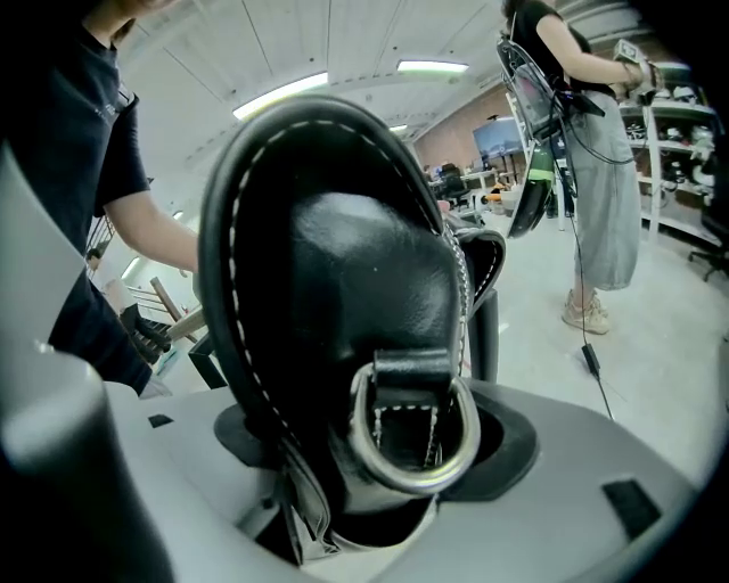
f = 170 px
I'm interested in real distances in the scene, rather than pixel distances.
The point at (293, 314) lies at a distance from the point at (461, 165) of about 5307mm.
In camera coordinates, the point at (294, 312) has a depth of 65mm.
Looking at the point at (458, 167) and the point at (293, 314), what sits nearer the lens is the point at (293, 314).
